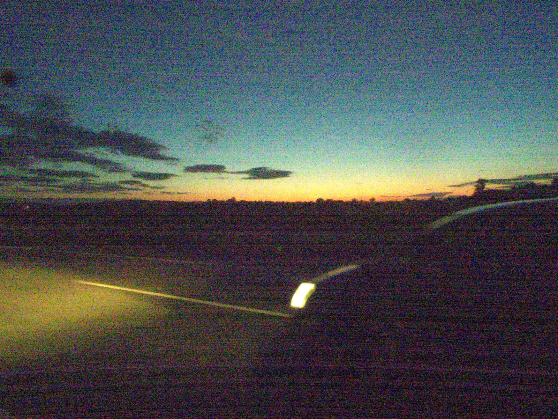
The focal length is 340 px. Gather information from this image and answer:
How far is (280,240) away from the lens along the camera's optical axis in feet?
49.5

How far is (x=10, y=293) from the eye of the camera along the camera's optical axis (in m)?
6.77

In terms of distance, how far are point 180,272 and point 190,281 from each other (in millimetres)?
1444

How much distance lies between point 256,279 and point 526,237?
6.38 m

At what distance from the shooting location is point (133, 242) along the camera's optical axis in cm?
1952

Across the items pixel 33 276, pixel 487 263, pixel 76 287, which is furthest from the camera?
pixel 33 276

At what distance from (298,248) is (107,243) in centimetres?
1170

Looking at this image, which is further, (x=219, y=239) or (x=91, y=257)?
(x=219, y=239)

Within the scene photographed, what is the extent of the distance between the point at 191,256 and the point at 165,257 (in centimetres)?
93

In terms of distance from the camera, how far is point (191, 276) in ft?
28.5

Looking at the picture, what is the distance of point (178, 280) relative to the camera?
8046mm

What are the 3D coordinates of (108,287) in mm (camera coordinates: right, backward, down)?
(-3677, -7202, 1607)

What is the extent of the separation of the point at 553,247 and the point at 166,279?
7515 millimetres

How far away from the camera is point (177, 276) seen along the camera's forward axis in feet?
28.3

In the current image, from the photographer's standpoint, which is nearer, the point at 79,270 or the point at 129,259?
the point at 79,270

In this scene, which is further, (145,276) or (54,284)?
(145,276)

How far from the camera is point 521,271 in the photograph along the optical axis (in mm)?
2465

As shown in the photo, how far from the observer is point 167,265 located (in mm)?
10676

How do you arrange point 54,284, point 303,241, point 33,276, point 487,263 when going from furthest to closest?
point 303,241
point 33,276
point 54,284
point 487,263

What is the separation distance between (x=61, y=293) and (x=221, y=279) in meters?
3.31

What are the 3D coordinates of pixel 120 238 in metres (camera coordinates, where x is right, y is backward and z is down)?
(-9.66, -20.40, 1.68)

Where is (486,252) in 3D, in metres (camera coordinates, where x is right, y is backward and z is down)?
(1.52, -2.57, 0.31)

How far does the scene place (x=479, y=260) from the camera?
2.53 meters
